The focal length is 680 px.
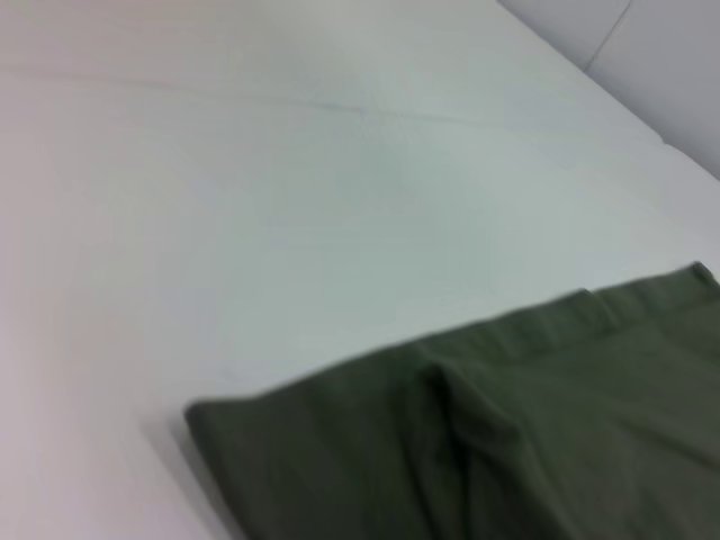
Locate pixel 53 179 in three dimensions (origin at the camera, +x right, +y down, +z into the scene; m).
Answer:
(-0.146, -0.047, 0.339)

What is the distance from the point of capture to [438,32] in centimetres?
85.5

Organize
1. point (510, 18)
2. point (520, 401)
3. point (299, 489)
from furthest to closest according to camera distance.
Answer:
point (510, 18) > point (520, 401) > point (299, 489)

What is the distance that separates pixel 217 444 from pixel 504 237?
1.009ft

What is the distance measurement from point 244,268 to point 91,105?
5.70 inches

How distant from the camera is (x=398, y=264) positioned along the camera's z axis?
41.4cm

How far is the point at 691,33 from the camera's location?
0.97 m

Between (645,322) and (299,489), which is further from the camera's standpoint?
(645,322)

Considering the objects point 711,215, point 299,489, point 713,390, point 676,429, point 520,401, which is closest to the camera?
point 299,489

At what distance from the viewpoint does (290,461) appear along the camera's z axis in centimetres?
26.8

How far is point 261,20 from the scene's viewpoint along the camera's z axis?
0.62m

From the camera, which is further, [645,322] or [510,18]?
[510,18]

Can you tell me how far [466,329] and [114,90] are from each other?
25.8cm

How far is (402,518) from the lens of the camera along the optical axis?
0.27 m

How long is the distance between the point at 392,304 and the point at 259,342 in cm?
9.4

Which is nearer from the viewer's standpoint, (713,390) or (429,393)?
(429,393)

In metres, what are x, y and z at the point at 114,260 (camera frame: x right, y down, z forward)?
(-0.109, -0.007, 0.314)

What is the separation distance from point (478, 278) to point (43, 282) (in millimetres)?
262

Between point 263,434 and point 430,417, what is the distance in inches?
2.83

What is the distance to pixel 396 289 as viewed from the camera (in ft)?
1.29

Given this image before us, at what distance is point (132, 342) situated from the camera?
0.28 meters

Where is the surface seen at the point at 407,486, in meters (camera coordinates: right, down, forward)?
(0.023, 0.087, 0.282)

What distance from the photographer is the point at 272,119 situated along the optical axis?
48.6cm
